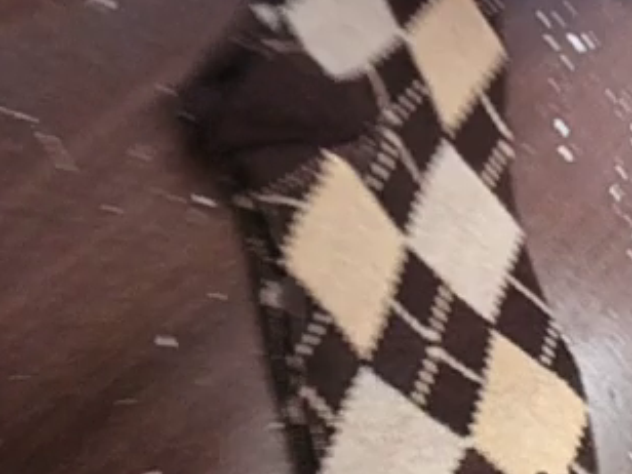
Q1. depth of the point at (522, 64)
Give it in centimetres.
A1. 23.1 centimetres

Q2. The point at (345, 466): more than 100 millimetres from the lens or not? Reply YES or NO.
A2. YES

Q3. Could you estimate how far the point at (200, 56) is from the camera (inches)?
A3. 7.8 inches

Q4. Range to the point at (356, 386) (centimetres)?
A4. 17.6 centimetres

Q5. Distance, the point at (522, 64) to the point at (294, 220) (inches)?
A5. 4.3 inches

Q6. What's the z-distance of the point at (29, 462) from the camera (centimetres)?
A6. 15.7 centimetres

